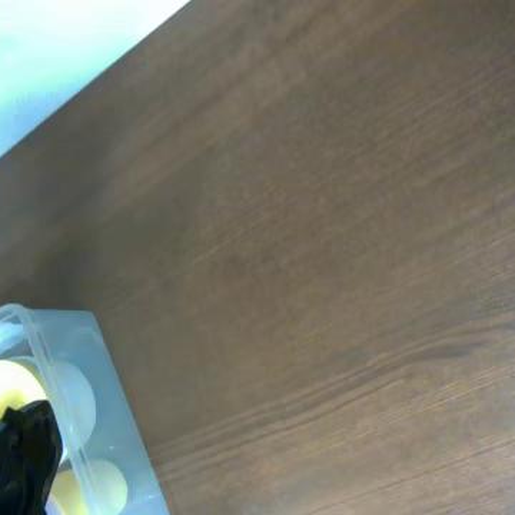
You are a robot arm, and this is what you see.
What left-right shift would put the TCP in line with the container near x=52, y=338?
A) left 0.21 meters
B) right 0.21 meters
A
How far ahead of your fingertips is the container near x=52, y=338, counting only the way the gripper faces?
A) 0.27 meters
B) 0.16 meters
C) 0.48 meters
D) 0.09 meters
A
